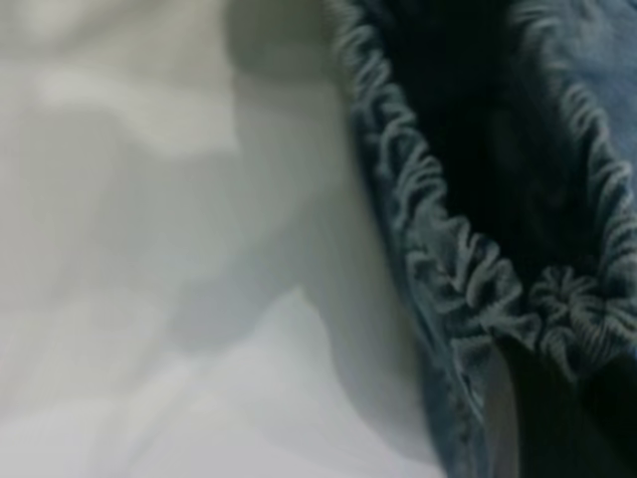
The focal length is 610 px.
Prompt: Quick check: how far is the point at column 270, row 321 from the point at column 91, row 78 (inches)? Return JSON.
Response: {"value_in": 3.4}

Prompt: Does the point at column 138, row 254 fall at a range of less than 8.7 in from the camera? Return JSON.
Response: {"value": true}

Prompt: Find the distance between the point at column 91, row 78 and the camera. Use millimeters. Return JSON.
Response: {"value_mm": 137}

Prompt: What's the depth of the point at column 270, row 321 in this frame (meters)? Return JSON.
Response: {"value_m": 0.186}

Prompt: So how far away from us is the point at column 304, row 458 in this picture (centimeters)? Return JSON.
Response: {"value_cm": 21.1}

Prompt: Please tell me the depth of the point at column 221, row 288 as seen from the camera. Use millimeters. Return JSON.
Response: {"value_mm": 173}

